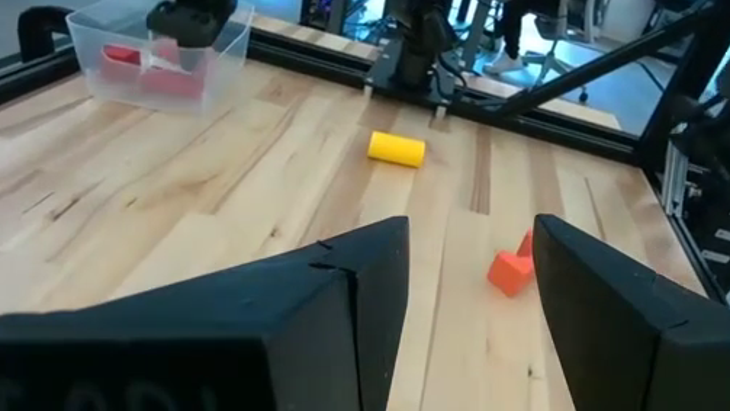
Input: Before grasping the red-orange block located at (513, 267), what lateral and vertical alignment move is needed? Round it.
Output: Right by 6 centimeters / down by 17 centimeters
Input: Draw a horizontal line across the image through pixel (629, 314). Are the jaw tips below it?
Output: No
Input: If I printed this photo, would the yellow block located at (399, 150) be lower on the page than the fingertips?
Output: No
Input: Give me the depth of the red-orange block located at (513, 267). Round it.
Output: 40 centimeters
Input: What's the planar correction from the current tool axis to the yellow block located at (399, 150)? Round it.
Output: Left by 4 centimeters / down by 12 centimeters
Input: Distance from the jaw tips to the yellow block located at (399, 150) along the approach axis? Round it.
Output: 40 centimeters
